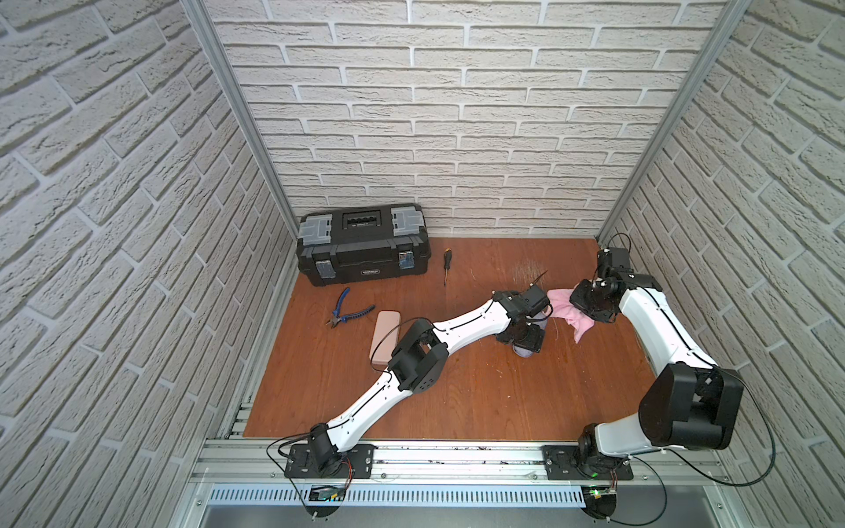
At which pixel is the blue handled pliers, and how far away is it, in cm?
(336, 318), 98.4 cm
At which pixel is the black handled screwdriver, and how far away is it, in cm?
(446, 258), 114.2 cm
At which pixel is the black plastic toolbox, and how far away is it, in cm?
(389, 241), 97.4 cm
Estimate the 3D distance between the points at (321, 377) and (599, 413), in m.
0.75
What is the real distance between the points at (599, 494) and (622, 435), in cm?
26.3
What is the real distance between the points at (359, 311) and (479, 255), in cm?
47.3
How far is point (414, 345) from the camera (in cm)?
61.9
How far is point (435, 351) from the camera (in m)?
0.58
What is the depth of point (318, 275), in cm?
100.3
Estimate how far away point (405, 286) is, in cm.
108.6
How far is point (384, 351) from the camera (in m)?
0.90
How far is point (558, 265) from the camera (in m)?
1.14
